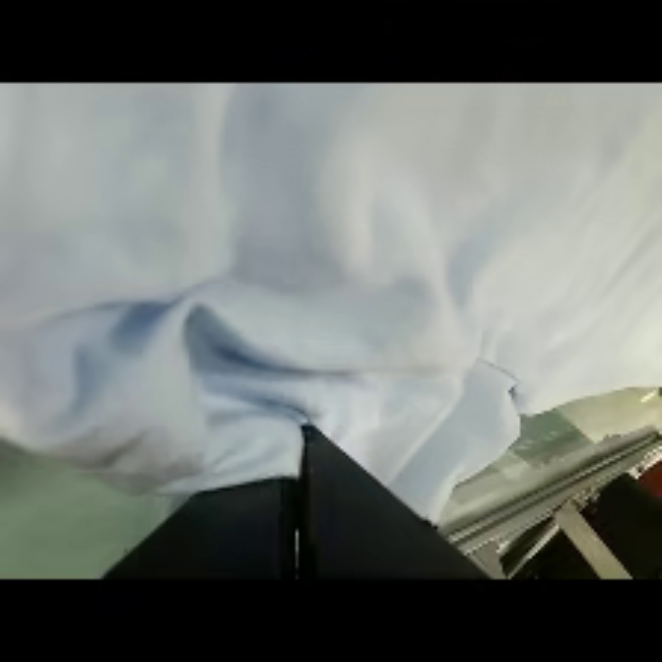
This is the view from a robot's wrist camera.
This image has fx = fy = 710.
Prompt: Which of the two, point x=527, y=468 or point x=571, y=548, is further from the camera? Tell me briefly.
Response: point x=571, y=548

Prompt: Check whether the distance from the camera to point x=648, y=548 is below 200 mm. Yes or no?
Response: no

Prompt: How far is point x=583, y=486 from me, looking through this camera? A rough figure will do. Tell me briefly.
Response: Around 561 mm.

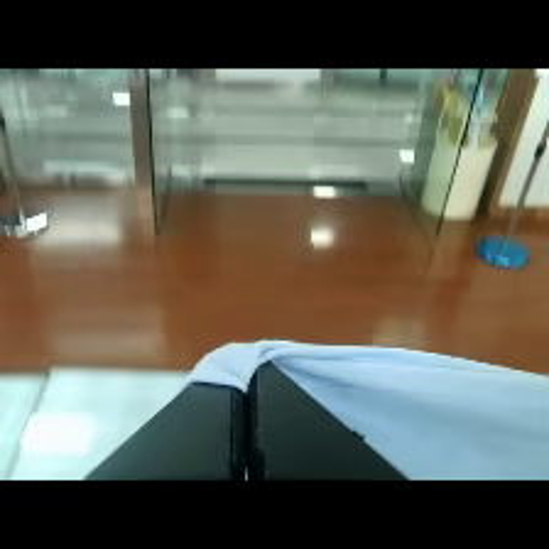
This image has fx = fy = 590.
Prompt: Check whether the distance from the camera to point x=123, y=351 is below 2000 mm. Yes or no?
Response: yes

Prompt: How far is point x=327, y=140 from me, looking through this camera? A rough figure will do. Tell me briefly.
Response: Around 1511 mm.

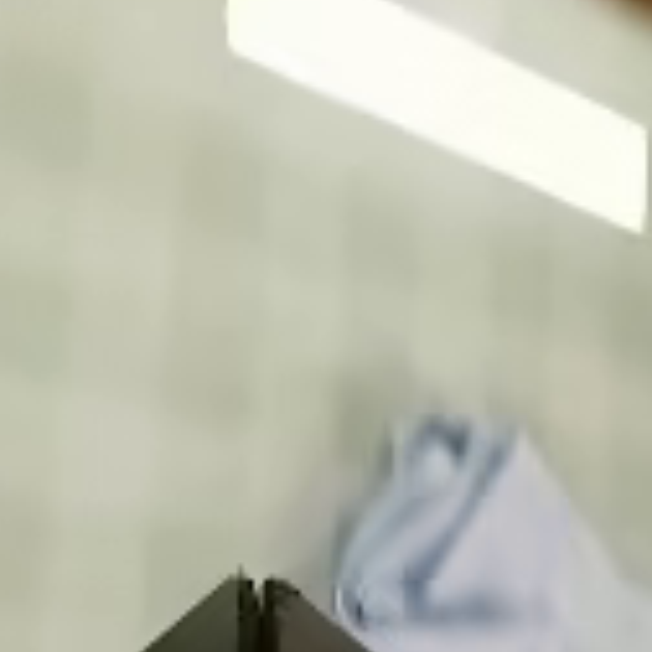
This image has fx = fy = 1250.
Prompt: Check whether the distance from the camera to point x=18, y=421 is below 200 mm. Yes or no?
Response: no

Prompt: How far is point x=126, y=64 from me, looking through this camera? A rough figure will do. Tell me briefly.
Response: Around 505 mm.

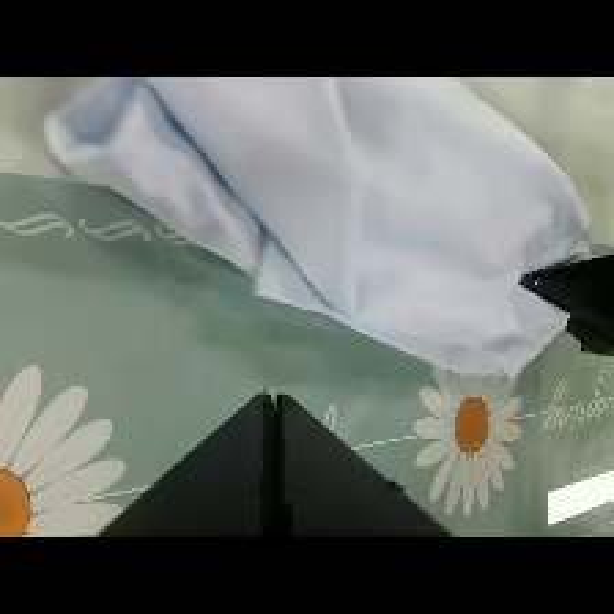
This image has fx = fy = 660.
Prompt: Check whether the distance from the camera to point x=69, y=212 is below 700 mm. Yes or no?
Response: yes

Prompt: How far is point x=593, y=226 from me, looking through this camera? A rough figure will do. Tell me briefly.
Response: Around 550 mm.

